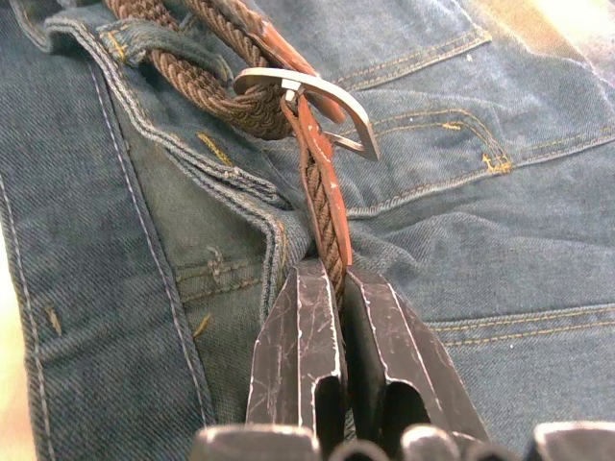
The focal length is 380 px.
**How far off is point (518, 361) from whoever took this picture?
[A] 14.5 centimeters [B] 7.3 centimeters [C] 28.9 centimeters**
A

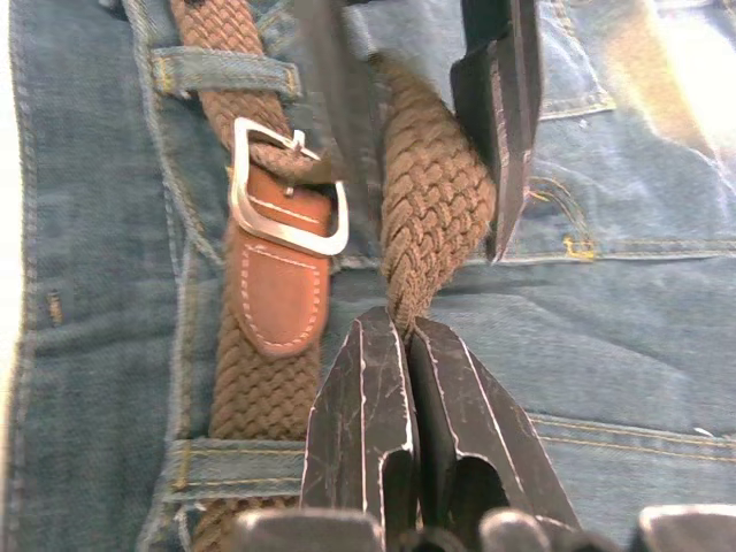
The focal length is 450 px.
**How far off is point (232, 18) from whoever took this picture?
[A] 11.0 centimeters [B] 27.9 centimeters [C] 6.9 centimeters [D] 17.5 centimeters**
D

